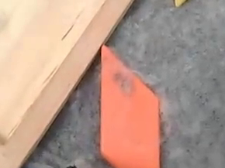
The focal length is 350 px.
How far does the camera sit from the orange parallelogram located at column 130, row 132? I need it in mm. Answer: 147
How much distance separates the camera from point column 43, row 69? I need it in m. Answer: 0.156
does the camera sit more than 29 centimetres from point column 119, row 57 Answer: nope
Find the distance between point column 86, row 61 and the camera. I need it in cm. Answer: 15.5
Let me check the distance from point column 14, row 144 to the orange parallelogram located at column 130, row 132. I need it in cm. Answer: 4.8
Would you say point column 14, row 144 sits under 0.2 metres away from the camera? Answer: yep
